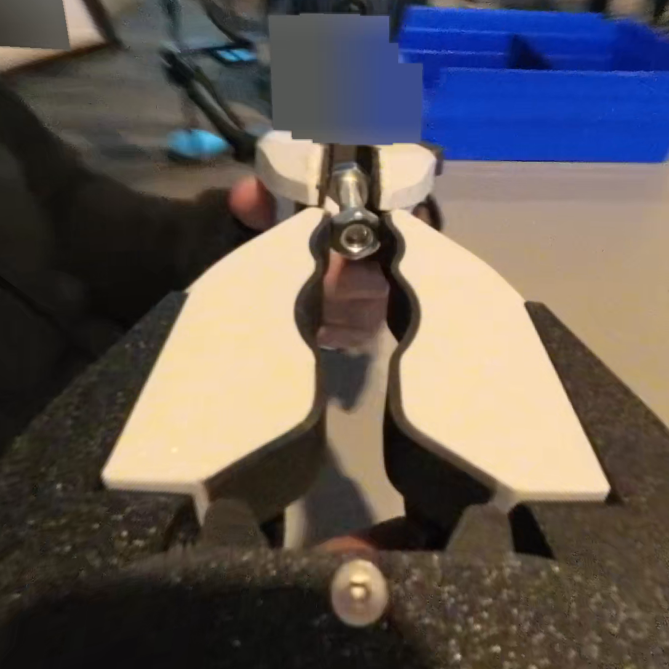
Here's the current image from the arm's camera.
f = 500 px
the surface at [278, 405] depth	8 centimeters
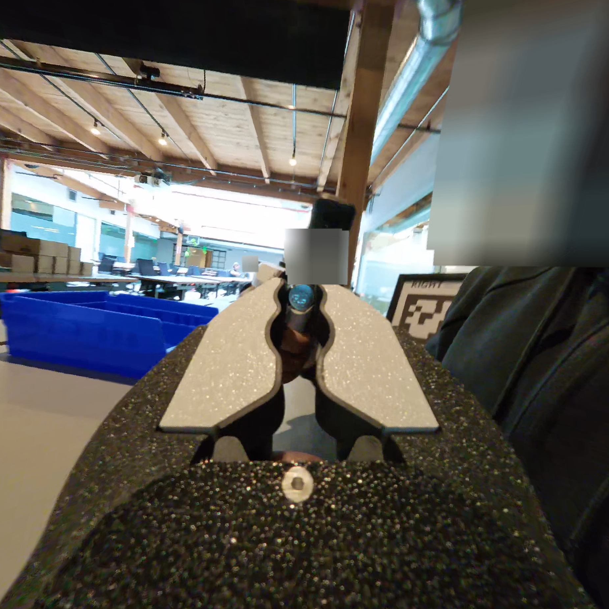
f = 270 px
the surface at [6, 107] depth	458 centimeters
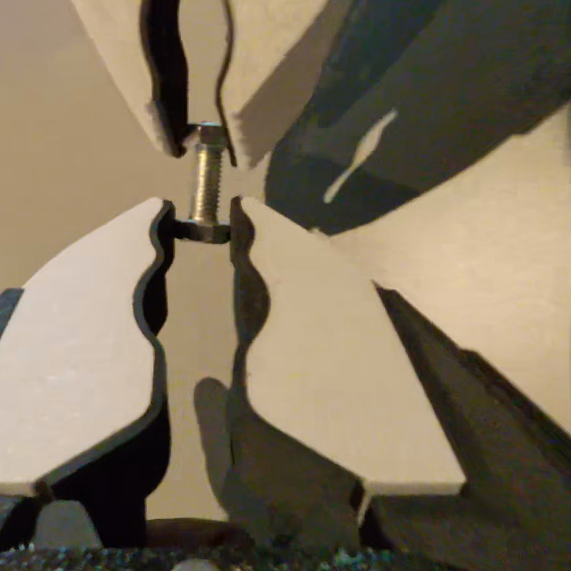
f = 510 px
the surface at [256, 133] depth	11 centimeters
